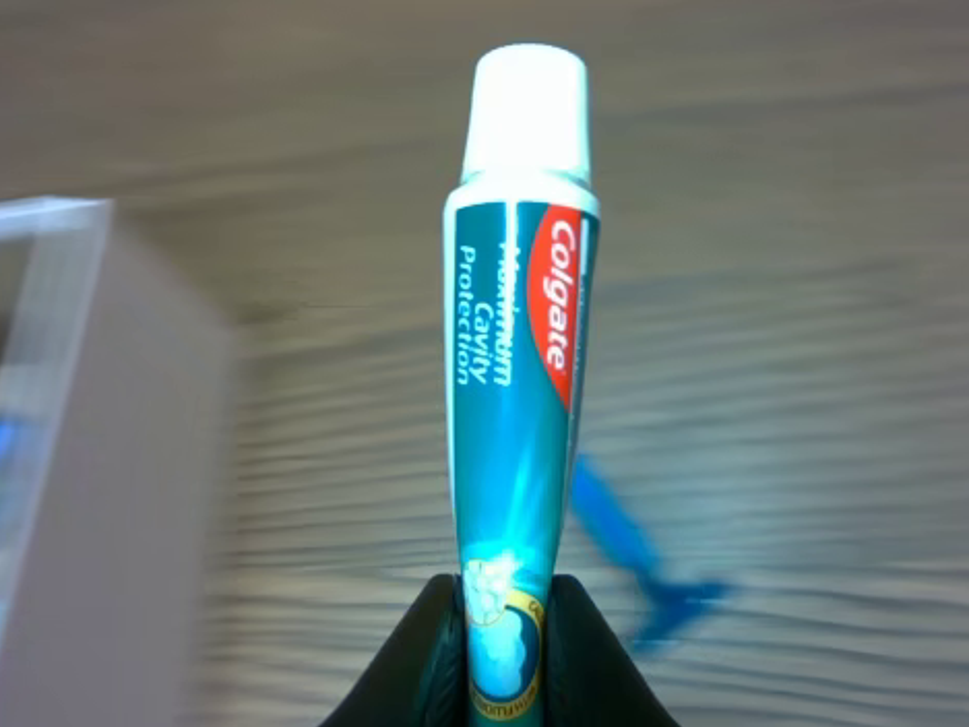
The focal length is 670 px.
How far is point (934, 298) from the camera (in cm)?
26.0
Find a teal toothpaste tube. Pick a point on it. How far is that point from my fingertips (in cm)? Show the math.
Where the fingertips would meet: pixel (494, 615), depth ≈ 9.5 cm
Teal toothpaste tube: pixel (523, 205), depth ≈ 7.7 cm
Ahead = object depth − fingertip depth = 7.7 − 9.5 = -1.8 cm
Right of the fingertips ≈ 0.3 cm
Down from the fingertips ≈ -5.4 cm
Total distance = √(ahead² + right² + down²) = √((-1.8)² + 0.3² + (-5.4)²) = 5.7 cm
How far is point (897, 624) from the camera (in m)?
0.217
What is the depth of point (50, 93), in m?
0.420
